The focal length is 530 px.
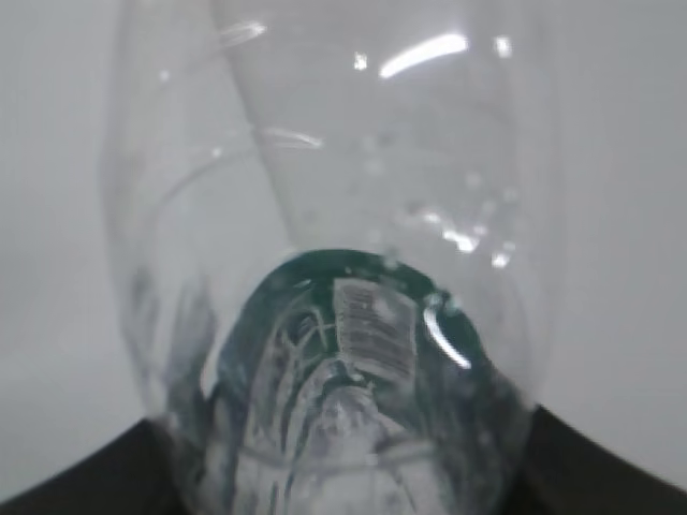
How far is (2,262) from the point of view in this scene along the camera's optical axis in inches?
8.11

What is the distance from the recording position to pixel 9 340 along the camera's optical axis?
0.655 feet

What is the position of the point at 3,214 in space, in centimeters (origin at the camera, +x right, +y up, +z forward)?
(-13.6, 1.0, 21.2)

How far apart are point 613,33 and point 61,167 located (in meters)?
0.362

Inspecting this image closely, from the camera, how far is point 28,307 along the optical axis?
211 millimetres

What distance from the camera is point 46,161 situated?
0.779 feet

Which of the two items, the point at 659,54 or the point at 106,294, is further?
the point at 659,54

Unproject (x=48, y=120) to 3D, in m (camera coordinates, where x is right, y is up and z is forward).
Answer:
(-0.137, 0.054, 0.244)

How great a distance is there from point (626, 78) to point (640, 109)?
24mm

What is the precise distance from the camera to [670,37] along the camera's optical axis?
1.236ft

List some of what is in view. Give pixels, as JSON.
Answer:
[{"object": "bottle", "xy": [344, 269]}]

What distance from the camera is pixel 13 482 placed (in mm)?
185

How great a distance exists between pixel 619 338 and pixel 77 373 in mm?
323

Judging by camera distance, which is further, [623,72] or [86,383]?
[623,72]

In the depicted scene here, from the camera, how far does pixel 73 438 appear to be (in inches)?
8.23

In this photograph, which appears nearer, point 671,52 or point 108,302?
point 108,302

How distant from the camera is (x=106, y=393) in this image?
0.228 meters

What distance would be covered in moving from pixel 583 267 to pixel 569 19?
17.4 cm
